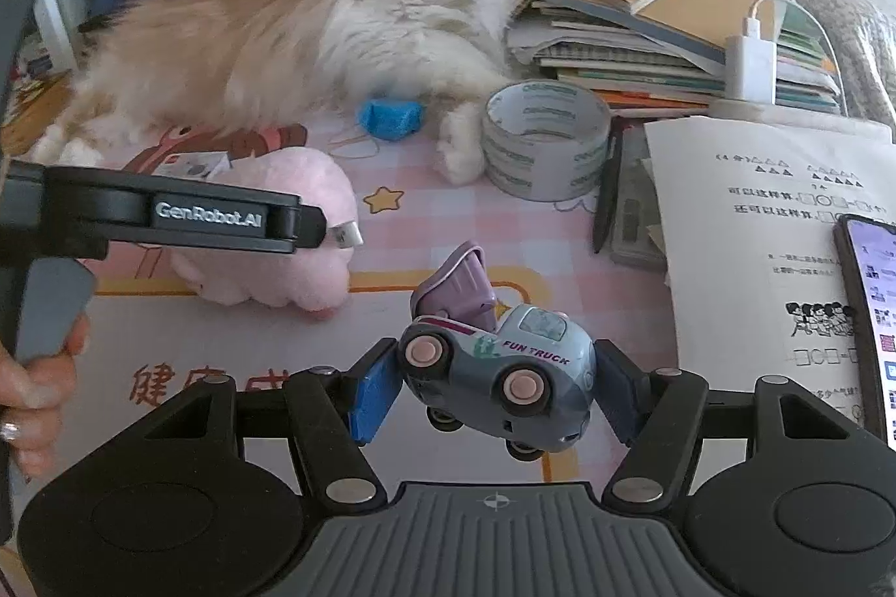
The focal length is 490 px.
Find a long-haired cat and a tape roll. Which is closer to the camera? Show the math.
Long-haired cat: pixel (407, 19), depth ≈ 34.4 cm
Tape roll: pixel (538, 165), depth ≈ 28.1 cm
Compare the depths: 28.1 < 34.4
Closer to the camera: tape roll
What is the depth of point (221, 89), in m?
0.345
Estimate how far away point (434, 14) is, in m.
0.343
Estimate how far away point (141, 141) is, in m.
0.371
